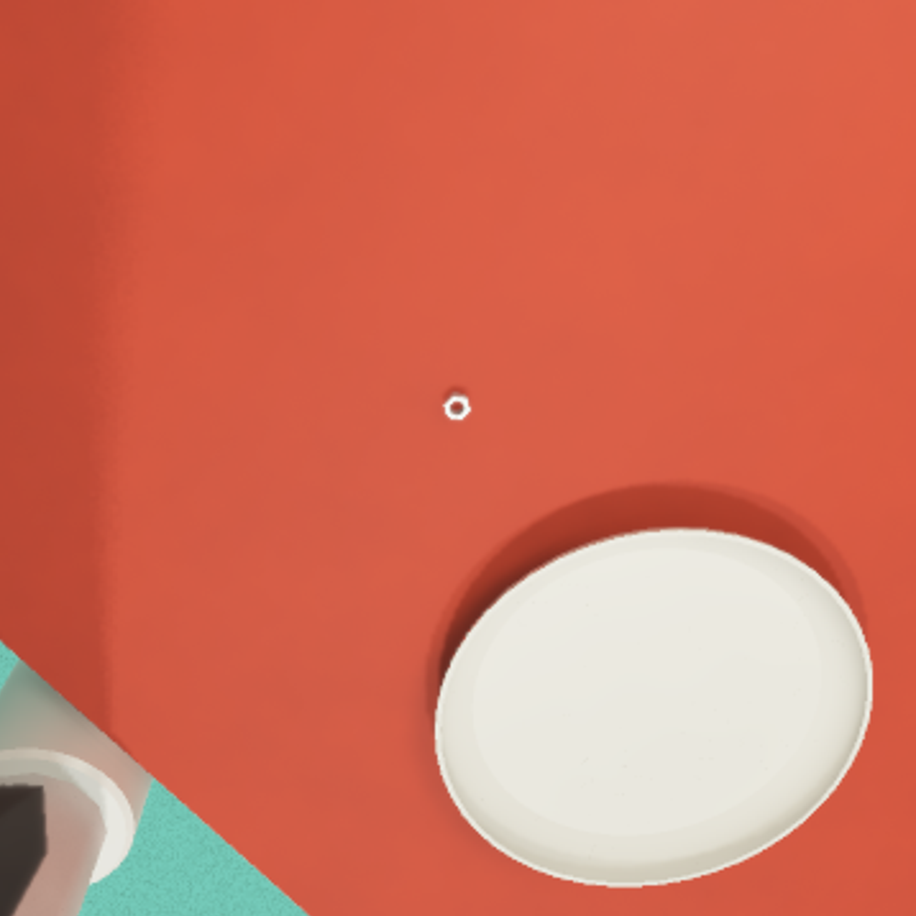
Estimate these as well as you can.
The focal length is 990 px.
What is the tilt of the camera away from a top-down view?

25 deg

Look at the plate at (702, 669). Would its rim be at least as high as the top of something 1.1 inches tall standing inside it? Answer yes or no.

no

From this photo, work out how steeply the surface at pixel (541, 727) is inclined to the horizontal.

0 deg

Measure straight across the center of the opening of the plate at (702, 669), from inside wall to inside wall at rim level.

8.0 inches

